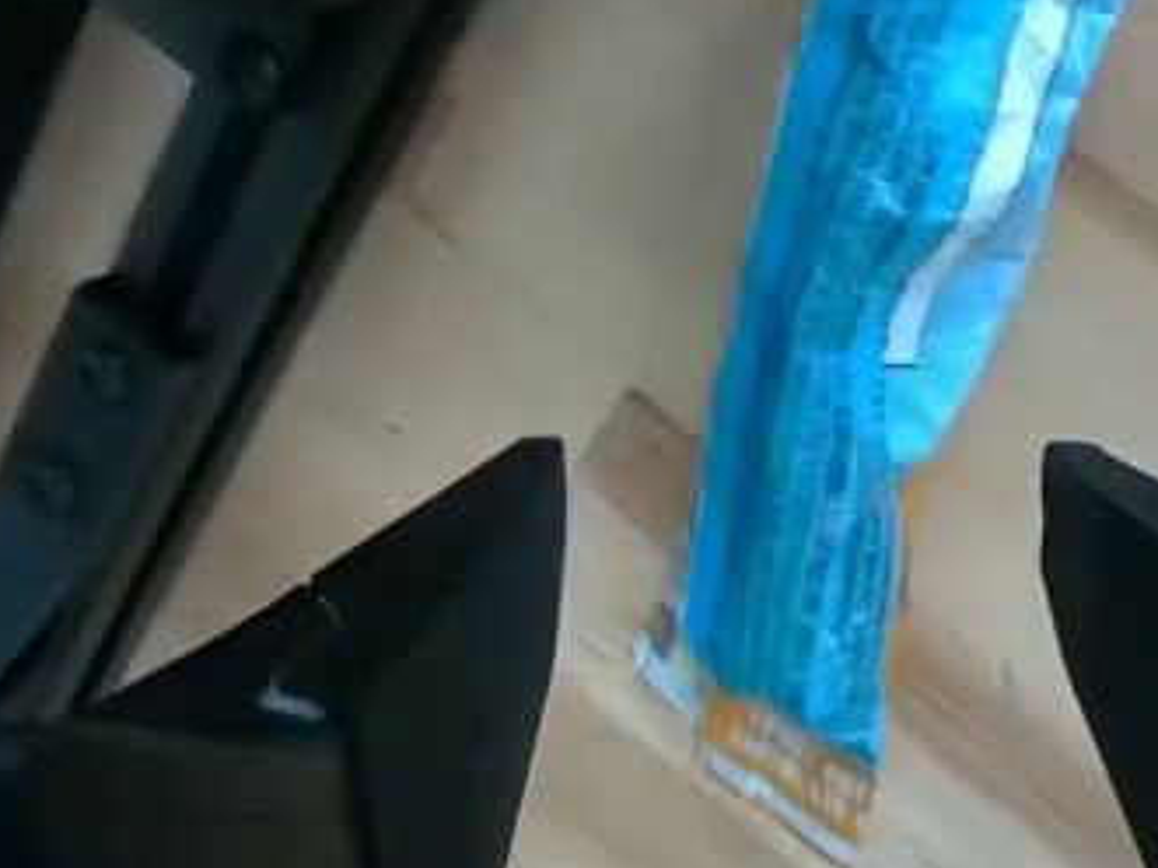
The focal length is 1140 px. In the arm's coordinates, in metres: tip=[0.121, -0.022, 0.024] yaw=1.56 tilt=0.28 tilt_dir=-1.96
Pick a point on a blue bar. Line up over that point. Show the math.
Blue bar: pixel (918, 250)
Spot straight below the gripper: (817, 457)
Error right in the image ≈ 0.009 m
Error up in the image ≈ 0.021 m
Image right, in the arm's axes = (cos(yaw), sin(yaw)) = (cos(1.56), sin(1.56)) = (0.011, 1.000)
Image up, in the arm's axes = (-sin(yaw), cos(yaw)) = (-1.000, 0.011)
Move = error right × image right + error up × image up = 0.009 × (0.011, 1.000) + 0.021 × (-1.000, 0.011) = (-0.021, 0.009) m
New position = tip + move = (0.121, -0.022) + (-0.021, 0.009) = (0.100, -0.013) m
Length of the move = √((-0.021)² + 0.009²) = 0.023 m
Already lined up (within 0.02 m)? 0.023 ≥ 0.02, so no
